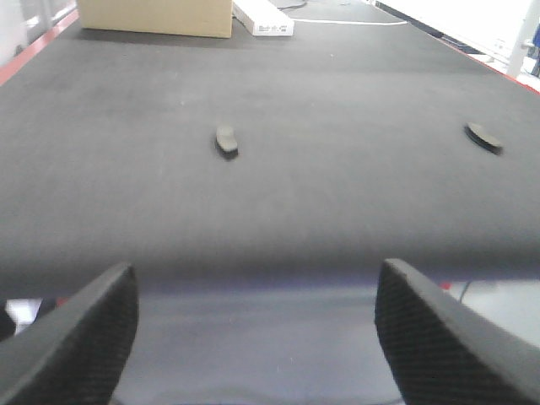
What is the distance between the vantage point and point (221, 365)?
124.3cm

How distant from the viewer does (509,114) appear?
92.4cm

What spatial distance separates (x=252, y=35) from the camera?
1362 mm

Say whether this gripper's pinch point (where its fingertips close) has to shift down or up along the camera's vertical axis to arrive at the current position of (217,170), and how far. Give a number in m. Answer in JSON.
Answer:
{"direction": "up", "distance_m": 0.047}

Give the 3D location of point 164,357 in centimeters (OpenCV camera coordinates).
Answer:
(-28.7, 51.8, 125.3)

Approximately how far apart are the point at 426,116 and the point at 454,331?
869 mm

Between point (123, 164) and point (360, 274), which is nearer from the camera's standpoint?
point (360, 274)

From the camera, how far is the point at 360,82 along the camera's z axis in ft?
3.411

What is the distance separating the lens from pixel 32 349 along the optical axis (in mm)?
75

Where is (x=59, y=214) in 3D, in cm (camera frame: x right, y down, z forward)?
(-25.0, 3.8, 52.2)

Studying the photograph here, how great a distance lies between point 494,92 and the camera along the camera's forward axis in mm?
1047

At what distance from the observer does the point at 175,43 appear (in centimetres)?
81.3

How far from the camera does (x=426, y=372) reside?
0.093 metres

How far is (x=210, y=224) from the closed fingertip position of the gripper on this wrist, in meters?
0.413

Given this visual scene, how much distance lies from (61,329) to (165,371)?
126.6 centimetres

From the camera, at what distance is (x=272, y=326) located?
134.2cm

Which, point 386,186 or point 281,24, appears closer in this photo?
point 386,186

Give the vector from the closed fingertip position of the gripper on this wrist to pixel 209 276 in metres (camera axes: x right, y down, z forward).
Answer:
(-0.060, 0.079, 0.370)

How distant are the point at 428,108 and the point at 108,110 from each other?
0.681 m

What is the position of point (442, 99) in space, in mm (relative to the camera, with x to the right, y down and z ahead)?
(425, -198, 977)

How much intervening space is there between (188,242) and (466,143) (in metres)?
0.561

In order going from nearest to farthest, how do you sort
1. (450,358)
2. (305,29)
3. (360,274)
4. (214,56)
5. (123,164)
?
(450,358), (360,274), (123,164), (214,56), (305,29)

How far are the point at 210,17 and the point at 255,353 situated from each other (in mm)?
1035

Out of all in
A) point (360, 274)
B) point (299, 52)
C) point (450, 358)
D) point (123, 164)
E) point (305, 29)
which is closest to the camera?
point (450, 358)

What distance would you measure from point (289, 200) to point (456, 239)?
0.247m

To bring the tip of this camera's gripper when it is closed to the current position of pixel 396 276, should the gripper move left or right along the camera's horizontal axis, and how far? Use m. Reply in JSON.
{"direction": "right", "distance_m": 0.034}

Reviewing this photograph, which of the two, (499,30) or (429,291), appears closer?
(429,291)
